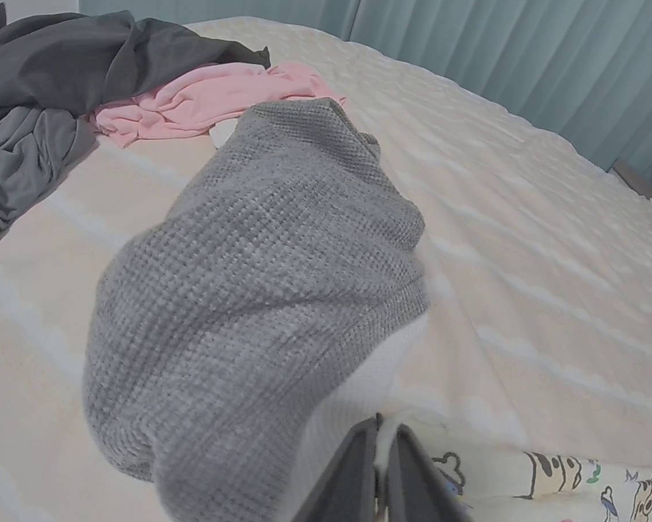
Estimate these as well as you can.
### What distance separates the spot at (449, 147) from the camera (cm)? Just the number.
39.6

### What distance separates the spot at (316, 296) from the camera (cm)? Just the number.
9.8

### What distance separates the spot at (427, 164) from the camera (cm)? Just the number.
34.1

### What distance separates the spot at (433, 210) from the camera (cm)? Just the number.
27.7

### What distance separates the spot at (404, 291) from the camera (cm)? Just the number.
14.5

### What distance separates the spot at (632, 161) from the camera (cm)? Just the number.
89.5

